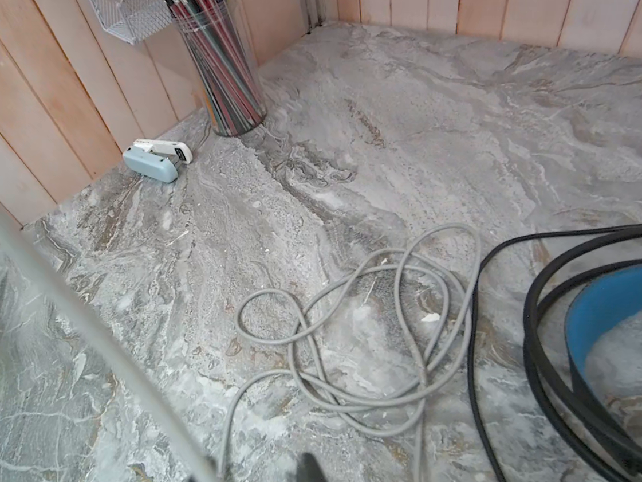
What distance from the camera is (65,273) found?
0.406 meters

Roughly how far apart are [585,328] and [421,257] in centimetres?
11.8

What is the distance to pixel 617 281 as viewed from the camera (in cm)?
25.7

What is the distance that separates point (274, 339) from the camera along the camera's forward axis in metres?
0.312

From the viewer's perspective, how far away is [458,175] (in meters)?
0.401

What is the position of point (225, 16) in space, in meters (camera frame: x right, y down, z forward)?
(-0.115, -0.247, 0.448)

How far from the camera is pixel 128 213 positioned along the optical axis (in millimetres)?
463

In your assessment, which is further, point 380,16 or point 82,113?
point 380,16

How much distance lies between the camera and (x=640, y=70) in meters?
0.454

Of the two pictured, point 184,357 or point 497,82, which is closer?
point 184,357

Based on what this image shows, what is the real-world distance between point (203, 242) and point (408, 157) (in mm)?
235

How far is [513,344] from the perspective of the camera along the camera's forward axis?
28.4 centimetres

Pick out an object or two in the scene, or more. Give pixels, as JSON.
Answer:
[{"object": "white cable", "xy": [87, 312]}]

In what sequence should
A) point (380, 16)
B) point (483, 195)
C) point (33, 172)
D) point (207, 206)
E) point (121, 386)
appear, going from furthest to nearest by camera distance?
point (380, 16) → point (33, 172) → point (207, 206) → point (483, 195) → point (121, 386)

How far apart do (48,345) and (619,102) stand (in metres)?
0.599

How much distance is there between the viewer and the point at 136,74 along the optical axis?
1.986 feet

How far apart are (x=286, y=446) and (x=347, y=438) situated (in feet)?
0.134

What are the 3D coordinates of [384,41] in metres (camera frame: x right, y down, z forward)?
(0.089, -0.284, 0.624)
